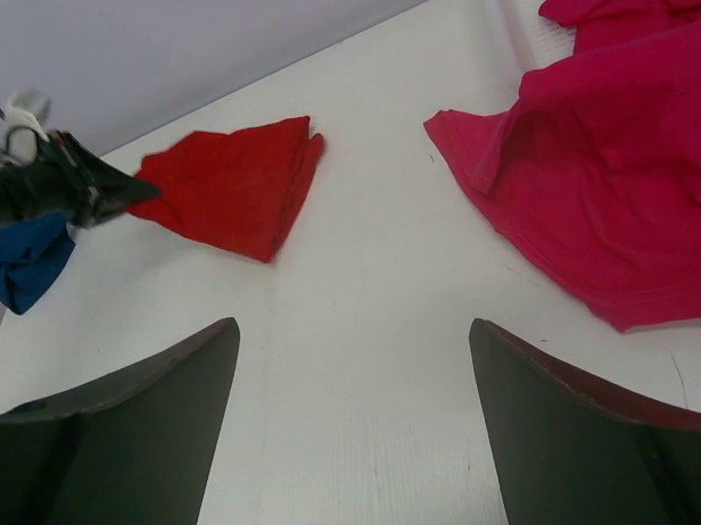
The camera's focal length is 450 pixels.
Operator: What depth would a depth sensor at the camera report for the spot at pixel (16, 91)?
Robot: Close to 812 mm.
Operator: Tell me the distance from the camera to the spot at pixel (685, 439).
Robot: I'd estimate 52 mm.
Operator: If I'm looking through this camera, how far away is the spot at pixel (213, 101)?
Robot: Close to 847 mm.
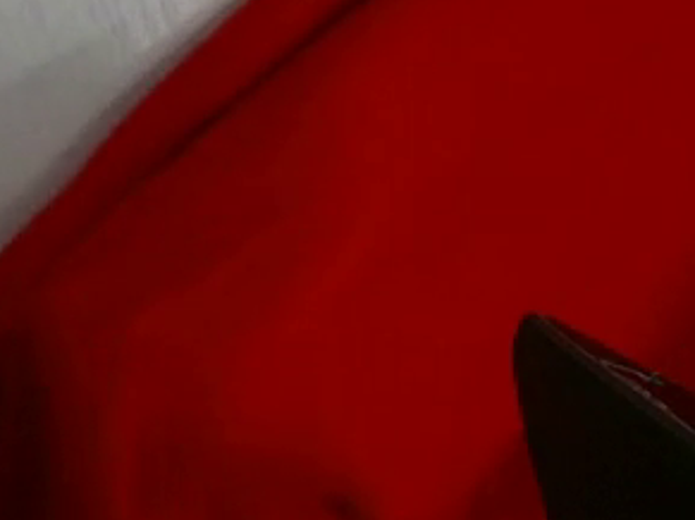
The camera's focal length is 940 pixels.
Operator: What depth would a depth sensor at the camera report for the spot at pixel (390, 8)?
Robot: Close to 178 mm.
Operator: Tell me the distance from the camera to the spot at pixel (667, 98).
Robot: I'd estimate 239 mm.
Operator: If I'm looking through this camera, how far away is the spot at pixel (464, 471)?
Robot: Close to 241 mm.
